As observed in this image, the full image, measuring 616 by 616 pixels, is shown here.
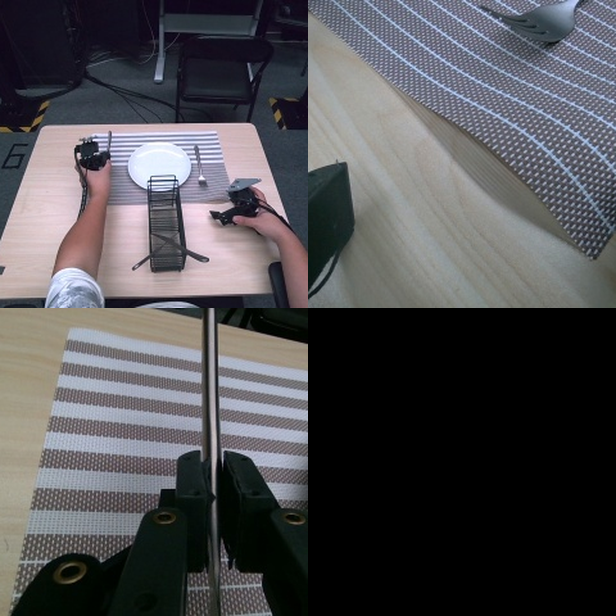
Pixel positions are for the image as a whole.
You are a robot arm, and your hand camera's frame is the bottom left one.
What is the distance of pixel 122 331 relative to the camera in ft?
0.72

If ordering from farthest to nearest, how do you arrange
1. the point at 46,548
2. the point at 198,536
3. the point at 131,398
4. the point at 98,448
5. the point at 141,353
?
1. the point at 141,353
2. the point at 131,398
3. the point at 98,448
4. the point at 46,548
5. the point at 198,536

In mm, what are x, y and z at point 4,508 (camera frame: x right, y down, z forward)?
(-67, 21, 136)

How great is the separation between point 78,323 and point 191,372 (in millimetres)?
91

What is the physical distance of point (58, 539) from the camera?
13.2cm

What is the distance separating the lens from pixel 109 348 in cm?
20.6

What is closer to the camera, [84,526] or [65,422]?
[84,526]

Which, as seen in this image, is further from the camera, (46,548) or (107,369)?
(107,369)

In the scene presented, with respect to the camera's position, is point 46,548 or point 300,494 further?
point 300,494

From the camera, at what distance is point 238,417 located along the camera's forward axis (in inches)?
7.47

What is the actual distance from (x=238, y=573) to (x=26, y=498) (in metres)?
0.11

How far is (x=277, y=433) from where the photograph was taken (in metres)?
0.19

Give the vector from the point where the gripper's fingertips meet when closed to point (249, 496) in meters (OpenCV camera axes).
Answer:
(0.003, 0.002, -0.035)

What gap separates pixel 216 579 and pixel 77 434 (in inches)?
4.38

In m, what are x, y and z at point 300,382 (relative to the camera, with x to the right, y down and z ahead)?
(0.126, -0.069, 0.225)

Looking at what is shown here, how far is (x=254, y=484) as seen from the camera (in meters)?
0.08

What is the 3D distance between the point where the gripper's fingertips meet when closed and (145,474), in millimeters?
52

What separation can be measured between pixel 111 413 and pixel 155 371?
52 millimetres

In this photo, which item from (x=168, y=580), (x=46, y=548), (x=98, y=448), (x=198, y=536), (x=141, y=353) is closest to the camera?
(x=168, y=580)

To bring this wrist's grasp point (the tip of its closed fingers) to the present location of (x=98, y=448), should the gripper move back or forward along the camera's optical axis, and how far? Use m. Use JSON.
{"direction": "forward", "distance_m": 0.049}

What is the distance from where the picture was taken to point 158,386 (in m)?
0.19

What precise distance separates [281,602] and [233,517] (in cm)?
2.6

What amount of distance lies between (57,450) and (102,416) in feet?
0.11

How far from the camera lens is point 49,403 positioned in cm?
17.1

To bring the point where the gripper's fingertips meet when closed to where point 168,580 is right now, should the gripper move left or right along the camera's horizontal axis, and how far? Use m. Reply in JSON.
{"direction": "left", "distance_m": 0.021}

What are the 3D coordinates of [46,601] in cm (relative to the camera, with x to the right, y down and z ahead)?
(-2.0, 2.6, 5.4)

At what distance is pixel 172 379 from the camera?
0.655 ft
